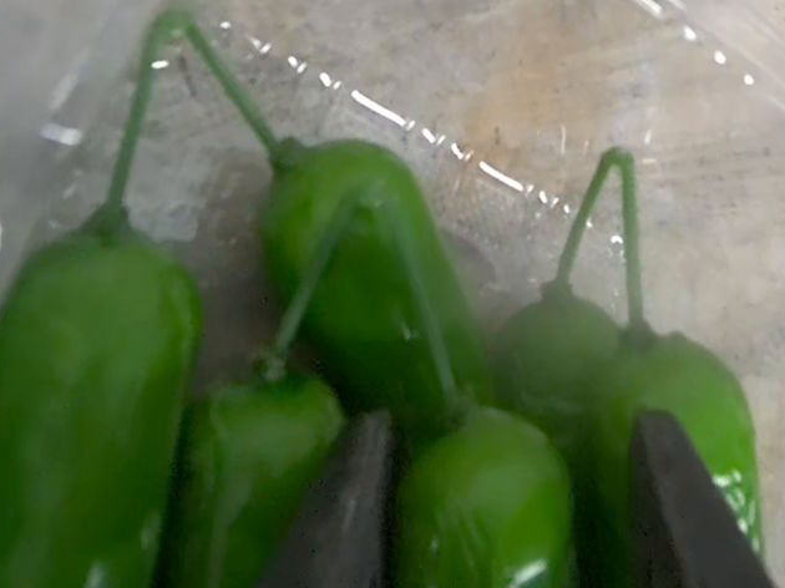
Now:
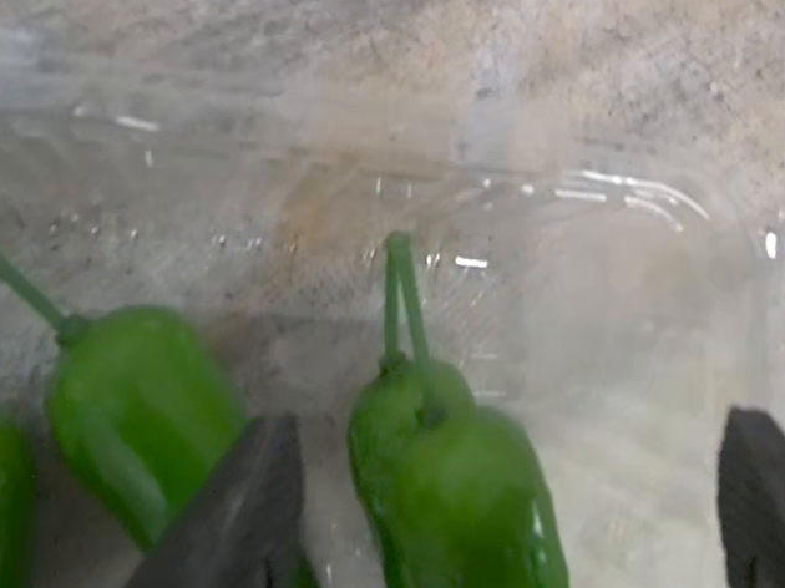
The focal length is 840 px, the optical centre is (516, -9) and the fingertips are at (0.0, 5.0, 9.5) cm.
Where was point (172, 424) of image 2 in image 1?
[406, 267]
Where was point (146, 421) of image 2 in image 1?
[376, 257]
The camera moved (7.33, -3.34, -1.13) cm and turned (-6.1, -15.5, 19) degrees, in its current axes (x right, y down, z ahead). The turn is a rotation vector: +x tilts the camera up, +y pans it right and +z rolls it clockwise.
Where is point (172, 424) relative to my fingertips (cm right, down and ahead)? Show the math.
In image 1: (406, 267)
Lens distortion: small
Corrected for the turn = (406, 267) rotated by (6.1, 15.5, -19) degrees = (711, 158)
Disparity in x = 711 - 172 = 539 px
Pixels from centre = 711 - 516 = 195 px
Depth = (focal length * move right - pixels from centre * move ahead) / disparity = (840 * 7.33 - 195 * (-1.13)) / 539 = (6157.2 - (-220.35)) / 539 = 6377.55 / 539 = 11.8 cm
Right of the camera: about -4.8 cm
Down from the camera: about 5.7 cm
Offset = (right, down, depth) - fingertips = (-4.8, 5.7, 11.8) - (0.0, 5.0, 9.5) = (-4.8, 0.7, 2.3) cm
Between the fingers? no
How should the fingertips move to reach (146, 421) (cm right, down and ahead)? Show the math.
In image 1: (376, 257)
Lens distortion: small
Corrected for the turn = (376, 257) rotated by (6.1, 15.5, -19) degrees = (679, 157)
Disparity in x = 679 - 146 = 533 px
Pixels from centre = 679 - 516 = 163 px
Depth = (focal length * move right - pixels from centre * move ahead) / disparity = (840 * 7.33 - 163 * (-1.13)) / 533 = (6157.2 - (-184.19)) / 533 = 6341.39 / 533 = 11.9 cm
Right of the camera: about -5.3 cm
Down from the camera: about 5.7 cm
Offset = (right, down, depth) - fingertips = (-5.3, 5.7, 11.9) - (0.0, 5.0, 9.5) = (-5.3, 0.7, 2.4) cm
Between the fingers? no
